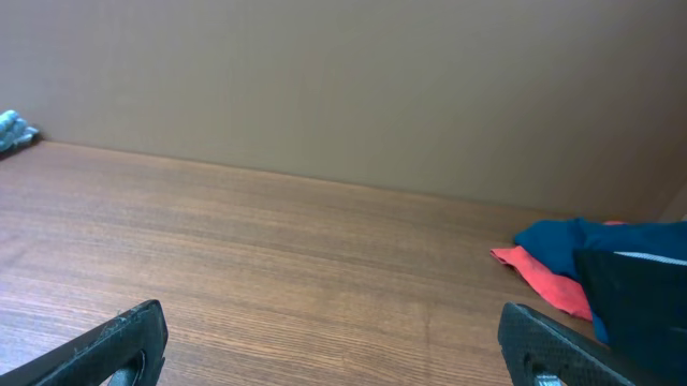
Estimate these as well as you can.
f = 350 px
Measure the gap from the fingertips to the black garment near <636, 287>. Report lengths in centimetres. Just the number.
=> 39.5
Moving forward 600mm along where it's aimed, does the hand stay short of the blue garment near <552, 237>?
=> no
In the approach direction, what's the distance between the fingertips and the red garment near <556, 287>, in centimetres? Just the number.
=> 24.8
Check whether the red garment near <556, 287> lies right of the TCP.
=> yes
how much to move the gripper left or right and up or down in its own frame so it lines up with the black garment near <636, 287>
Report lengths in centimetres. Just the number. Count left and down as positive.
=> [-29.6, 16.1]
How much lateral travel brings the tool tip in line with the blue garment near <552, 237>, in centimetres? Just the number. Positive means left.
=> -27.1
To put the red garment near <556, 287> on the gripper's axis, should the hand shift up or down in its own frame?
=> down
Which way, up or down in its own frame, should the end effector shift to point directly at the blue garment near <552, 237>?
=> down
